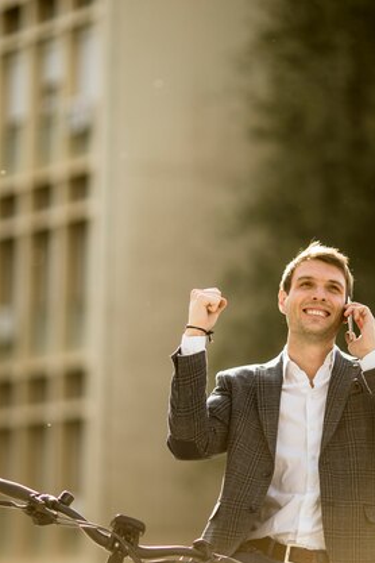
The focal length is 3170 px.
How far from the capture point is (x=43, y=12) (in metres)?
49.7

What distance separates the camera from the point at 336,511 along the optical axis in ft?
21.0

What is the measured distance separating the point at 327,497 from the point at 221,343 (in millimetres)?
24782

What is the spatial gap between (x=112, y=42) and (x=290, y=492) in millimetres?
39184

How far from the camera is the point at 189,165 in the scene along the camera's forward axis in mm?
43370

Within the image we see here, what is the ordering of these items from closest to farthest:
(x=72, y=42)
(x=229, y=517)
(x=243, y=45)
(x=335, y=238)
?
(x=229, y=517), (x=335, y=238), (x=243, y=45), (x=72, y=42)

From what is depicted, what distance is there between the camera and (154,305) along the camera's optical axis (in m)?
43.0

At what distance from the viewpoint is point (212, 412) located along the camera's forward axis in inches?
263

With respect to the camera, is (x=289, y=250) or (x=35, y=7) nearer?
(x=289, y=250)

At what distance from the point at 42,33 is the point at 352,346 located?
43517 millimetres

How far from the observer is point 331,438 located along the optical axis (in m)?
6.51

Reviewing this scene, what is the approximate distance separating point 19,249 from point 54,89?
2.58 meters

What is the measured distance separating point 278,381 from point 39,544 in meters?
39.5

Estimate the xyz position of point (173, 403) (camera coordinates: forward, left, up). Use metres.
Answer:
(6.43, 0.03, -0.25)

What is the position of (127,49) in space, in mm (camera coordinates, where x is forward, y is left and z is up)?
(45219, 854, 3303)

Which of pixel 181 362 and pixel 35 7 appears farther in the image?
pixel 35 7

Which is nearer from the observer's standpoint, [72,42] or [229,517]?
[229,517]

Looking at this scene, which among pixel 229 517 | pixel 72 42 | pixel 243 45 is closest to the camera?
pixel 229 517

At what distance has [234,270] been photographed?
3272 cm

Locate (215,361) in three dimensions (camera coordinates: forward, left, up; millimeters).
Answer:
(30656, -267, -769)

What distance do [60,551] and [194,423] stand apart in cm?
3875

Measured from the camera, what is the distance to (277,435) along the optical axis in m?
6.57

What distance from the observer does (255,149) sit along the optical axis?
39.8 metres
